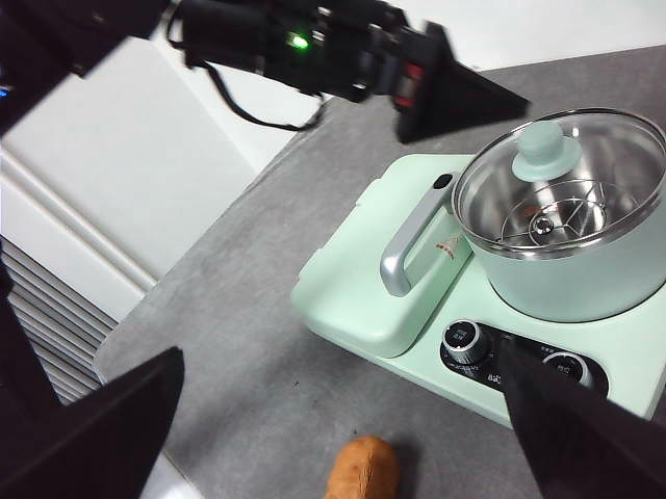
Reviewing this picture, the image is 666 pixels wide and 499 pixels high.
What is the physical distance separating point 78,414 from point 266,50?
0.25 m

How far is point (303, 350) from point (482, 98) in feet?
1.28

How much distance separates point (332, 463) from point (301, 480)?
0.04 metres

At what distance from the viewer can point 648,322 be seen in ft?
1.12

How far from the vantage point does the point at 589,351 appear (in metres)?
0.35

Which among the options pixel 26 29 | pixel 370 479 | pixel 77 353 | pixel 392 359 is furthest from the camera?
pixel 77 353

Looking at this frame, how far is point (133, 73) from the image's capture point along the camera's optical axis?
1433 millimetres

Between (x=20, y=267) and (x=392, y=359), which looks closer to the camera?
(x=392, y=359)

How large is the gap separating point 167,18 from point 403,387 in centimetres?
38.1

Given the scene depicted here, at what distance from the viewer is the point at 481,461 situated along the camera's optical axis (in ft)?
1.29

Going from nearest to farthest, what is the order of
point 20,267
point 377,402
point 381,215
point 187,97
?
point 377,402
point 381,215
point 20,267
point 187,97

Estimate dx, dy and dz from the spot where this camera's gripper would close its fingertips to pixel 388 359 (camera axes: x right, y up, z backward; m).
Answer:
(0.044, -0.076, -0.321)

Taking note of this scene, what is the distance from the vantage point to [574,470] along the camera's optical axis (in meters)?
0.09

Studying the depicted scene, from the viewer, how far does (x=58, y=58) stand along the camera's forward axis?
277 mm

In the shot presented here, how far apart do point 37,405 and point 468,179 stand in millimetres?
381

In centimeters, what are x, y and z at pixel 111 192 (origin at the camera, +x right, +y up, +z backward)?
(-70.3, 16.9, -144.4)

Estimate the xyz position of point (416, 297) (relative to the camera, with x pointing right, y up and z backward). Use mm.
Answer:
(69, -46, -431)

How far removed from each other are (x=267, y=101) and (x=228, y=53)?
1103mm

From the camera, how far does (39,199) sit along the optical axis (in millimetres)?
1317

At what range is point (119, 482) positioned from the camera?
9.4 centimetres

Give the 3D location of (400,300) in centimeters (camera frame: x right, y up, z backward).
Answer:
(5.5, -4.9, -43.6)

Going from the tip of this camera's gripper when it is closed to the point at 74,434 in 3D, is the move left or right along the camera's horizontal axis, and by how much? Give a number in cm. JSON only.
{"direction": "left", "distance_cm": 4.7}

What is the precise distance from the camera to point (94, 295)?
4.780 feet

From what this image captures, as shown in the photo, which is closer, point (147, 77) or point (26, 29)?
point (26, 29)

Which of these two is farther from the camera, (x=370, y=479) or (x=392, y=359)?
(x=392, y=359)

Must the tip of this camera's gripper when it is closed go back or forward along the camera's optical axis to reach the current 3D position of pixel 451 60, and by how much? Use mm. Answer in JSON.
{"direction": "forward", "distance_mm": 167}

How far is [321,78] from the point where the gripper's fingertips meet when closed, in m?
0.22
